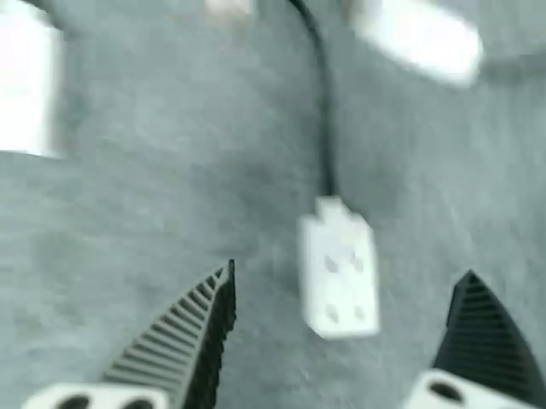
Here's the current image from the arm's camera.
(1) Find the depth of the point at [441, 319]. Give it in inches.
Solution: around 7.7 in
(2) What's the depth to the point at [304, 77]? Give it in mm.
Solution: around 177 mm
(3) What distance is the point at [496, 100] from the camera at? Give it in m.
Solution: around 0.195 m
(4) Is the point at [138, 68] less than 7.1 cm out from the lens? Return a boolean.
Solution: false
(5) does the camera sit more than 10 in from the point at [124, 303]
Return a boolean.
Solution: false
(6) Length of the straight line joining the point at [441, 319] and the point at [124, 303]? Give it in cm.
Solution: around 15.3 cm
